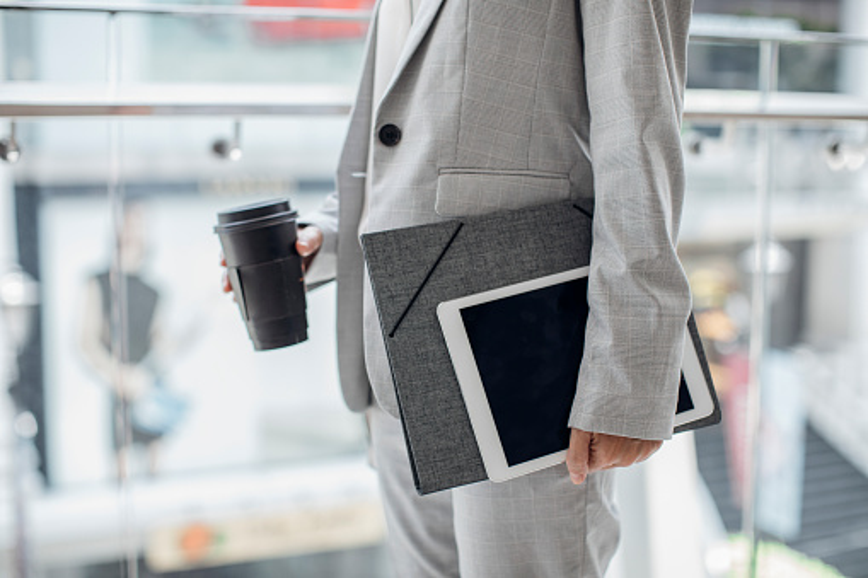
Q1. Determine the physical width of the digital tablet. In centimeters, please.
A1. 18.1 centimeters.

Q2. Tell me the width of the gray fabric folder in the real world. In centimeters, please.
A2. 24.7 centimeters.

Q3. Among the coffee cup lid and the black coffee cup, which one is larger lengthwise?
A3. The black coffee cup.

